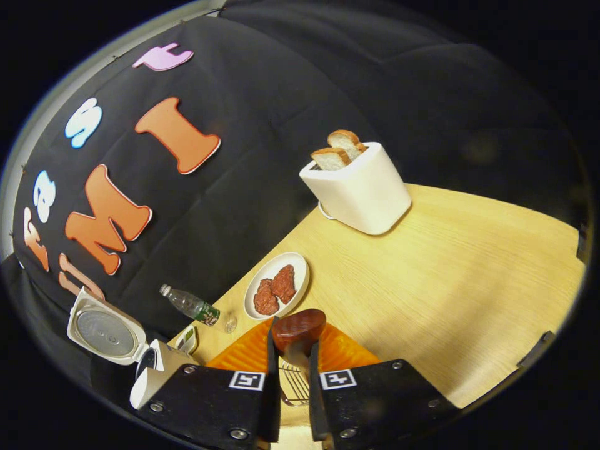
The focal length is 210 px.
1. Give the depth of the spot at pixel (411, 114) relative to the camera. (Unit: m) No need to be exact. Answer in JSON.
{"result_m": 0.48}
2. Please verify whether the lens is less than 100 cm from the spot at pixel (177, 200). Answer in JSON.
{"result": true}
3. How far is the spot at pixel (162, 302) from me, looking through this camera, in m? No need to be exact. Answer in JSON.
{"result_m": 0.60}
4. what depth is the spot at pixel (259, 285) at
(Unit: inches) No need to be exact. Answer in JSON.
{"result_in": 20}
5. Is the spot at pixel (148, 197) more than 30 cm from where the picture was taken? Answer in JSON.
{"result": true}
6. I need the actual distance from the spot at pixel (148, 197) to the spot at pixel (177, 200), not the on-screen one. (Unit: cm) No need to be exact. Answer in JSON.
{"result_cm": 11}
